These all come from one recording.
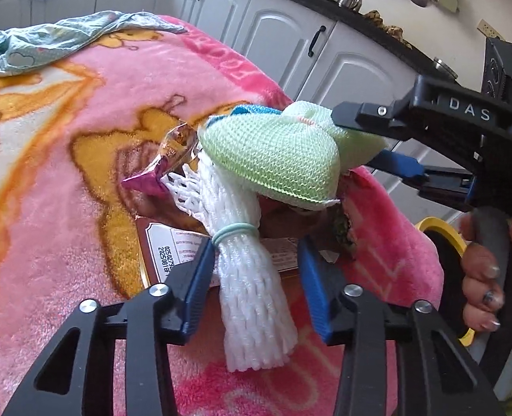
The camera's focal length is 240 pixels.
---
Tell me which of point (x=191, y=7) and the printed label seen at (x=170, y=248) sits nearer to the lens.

the printed label seen at (x=170, y=248)

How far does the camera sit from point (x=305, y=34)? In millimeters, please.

about 685 millimetres

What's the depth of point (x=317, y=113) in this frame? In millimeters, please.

about 151 millimetres

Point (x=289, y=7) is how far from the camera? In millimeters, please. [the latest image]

about 658 millimetres

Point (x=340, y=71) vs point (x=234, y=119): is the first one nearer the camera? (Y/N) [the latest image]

N

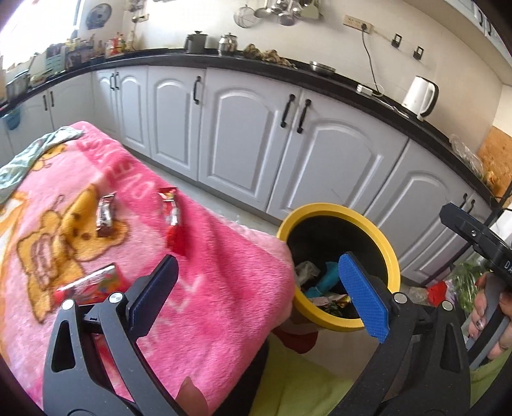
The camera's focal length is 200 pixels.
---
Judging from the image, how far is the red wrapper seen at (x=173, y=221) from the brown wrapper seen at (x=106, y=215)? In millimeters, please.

about 108 millimetres

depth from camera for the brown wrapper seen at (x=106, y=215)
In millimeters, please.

about 220 millimetres

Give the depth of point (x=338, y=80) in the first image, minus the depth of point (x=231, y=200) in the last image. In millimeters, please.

-336 millimetres

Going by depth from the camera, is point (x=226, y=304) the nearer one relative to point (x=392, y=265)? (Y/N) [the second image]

Y

